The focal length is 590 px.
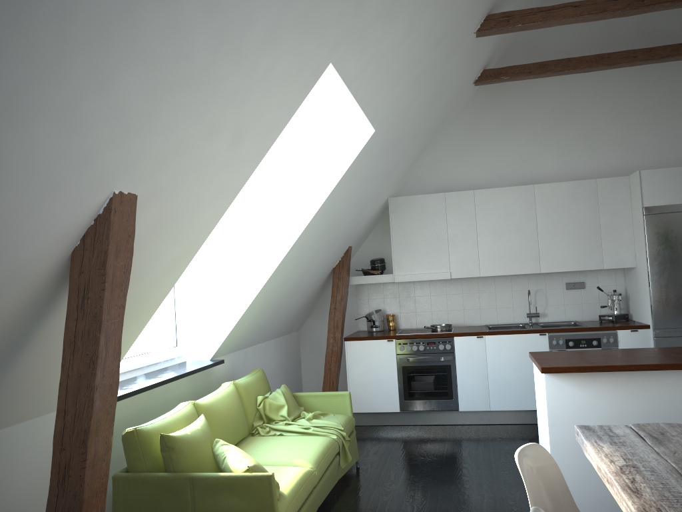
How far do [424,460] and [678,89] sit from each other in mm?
4659

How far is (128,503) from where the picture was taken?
2.92 metres

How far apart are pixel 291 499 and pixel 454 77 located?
155 inches

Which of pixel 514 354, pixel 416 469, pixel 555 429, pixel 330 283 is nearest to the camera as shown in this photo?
pixel 555 429

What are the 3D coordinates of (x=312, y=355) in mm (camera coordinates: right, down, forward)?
(-341, 1162, 6942)

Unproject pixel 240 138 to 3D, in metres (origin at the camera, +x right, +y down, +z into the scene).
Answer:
(-0.45, -0.53, 2.66)

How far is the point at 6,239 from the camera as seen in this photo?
181 cm

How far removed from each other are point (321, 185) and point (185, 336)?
1585 millimetres

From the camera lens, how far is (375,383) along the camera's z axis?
602cm

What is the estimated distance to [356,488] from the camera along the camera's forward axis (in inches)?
168

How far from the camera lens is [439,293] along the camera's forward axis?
21.8 ft

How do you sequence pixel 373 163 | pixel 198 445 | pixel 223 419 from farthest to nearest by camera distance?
1. pixel 373 163
2. pixel 223 419
3. pixel 198 445

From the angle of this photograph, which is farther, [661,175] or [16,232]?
[661,175]

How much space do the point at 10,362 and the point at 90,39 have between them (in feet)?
4.39

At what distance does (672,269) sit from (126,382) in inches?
188

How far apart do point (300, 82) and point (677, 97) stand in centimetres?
511

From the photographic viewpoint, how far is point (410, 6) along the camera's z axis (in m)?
3.36

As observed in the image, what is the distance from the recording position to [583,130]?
6.38m

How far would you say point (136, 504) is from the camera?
2.91 metres

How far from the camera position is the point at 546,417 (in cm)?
355

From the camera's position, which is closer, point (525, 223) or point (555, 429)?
point (555, 429)

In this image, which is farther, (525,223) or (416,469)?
(525,223)

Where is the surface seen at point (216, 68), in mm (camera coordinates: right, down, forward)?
(-454, -686, 2160)
